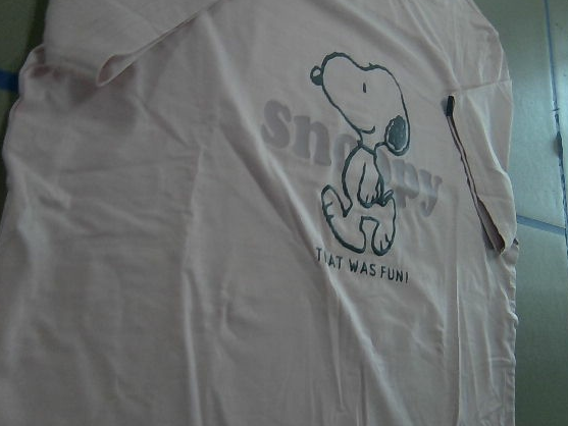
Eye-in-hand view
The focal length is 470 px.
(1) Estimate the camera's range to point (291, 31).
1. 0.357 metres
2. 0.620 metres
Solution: 1
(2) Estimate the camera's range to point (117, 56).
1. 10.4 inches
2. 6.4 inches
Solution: 1
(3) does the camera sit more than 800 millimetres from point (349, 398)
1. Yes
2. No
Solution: 2
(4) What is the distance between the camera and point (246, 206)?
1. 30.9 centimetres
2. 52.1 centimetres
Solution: 1
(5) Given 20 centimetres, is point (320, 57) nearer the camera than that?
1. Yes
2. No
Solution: 2
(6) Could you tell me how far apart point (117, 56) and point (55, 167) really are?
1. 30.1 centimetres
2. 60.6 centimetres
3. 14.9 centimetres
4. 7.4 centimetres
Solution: 4
